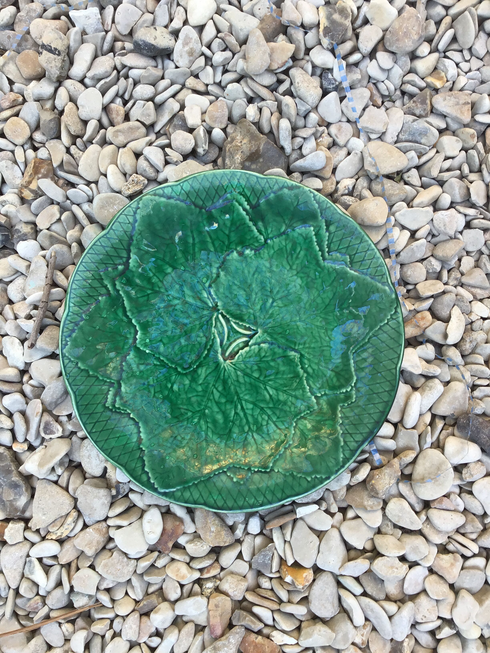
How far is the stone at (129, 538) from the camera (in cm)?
37.5
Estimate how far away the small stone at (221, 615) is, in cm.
37.0
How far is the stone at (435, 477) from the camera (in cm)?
41.0
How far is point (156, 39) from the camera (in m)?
0.433
